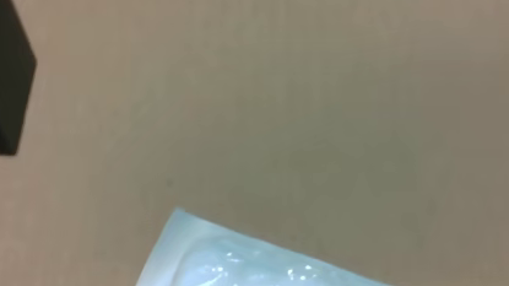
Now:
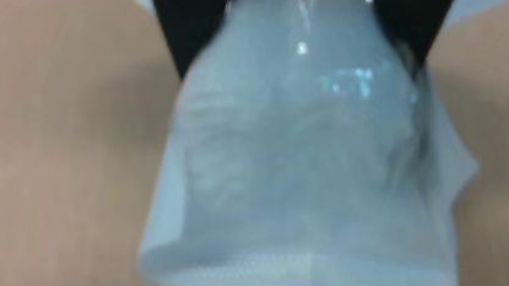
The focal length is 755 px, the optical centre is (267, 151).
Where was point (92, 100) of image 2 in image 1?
[96, 284]
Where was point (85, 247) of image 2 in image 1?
out of view
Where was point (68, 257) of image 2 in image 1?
out of view
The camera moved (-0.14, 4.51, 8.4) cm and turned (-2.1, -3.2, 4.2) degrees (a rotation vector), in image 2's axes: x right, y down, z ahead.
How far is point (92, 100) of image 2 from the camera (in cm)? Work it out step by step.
In image 1: (96, 284)
Lens distortion: small
Corrected for the turn = (96, 284) rotated by (2.1, 3.2, -4.2) degrees = (150, 265)
Shift in y = 265 − 100 = 165 px
Pixels from centre = 265 − 151 = 114 px
Depth = (focal length × move down − pixels from centre × move ahead) ÷ shift = (755 × 4.51 − 114 × 8.4) ÷ 165 = (3405.05 − 957.6) ÷ 165 = 2447.45 ÷ 165 = 14.8 cm
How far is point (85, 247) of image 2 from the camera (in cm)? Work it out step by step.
In image 1: out of view, so can't triangulate
Depth by eye ≈ 13.4 cm
